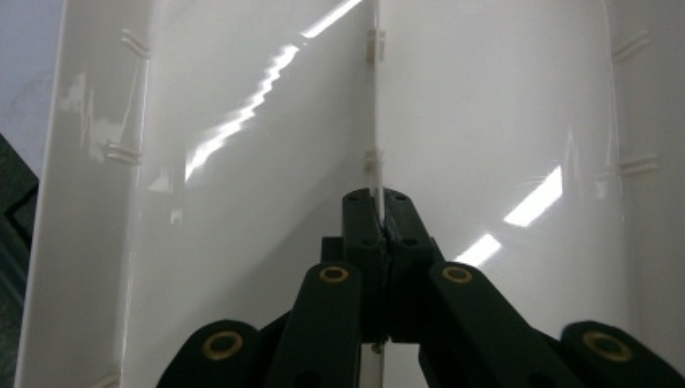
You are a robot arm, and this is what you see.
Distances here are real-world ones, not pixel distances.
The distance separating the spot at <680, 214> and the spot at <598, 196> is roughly 1.2in.
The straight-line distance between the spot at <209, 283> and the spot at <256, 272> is 1.0in.
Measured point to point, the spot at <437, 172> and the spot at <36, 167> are 10.1in apart.
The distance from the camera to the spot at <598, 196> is 6.8in.
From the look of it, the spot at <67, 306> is 5.6in from the camera.
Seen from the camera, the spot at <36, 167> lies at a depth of 9.0in.
